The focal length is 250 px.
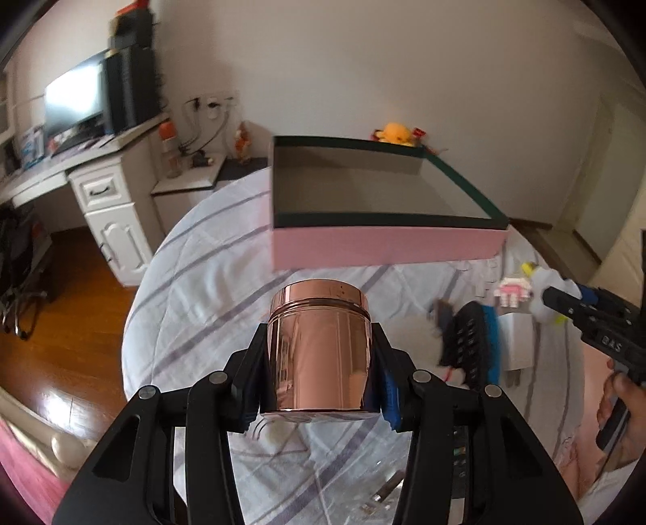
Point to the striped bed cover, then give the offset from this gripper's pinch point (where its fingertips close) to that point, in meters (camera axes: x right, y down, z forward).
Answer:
(202, 290), offset (-0.095, -0.014, 0.061)

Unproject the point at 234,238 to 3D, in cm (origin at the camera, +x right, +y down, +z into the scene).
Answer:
(-8.4, -2.7, 24.4)

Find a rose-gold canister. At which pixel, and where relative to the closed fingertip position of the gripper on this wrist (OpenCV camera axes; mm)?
(319, 347), offset (1, -6, -48)

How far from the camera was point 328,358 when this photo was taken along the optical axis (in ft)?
0.265

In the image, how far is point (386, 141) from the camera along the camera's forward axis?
43.35 inches

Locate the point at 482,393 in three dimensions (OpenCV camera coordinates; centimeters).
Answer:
(5.5, 4.2, 6.1)

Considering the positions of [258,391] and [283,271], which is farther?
[283,271]

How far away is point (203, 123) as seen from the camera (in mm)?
1023

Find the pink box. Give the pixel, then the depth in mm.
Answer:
(383, 242), 217 mm

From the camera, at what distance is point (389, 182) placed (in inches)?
14.62

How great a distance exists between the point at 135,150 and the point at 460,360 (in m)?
1.096

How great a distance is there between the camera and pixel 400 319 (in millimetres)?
191

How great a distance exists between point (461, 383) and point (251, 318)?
15.5cm

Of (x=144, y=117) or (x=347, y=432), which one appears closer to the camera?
(x=347, y=432)

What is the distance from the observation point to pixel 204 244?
0.766 feet

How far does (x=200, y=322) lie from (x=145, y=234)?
0.955 meters

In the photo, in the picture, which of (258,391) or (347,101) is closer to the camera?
(258,391)

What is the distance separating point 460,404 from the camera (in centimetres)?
6.2

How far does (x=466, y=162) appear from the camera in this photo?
1.406 metres

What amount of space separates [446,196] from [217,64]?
120.0 centimetres
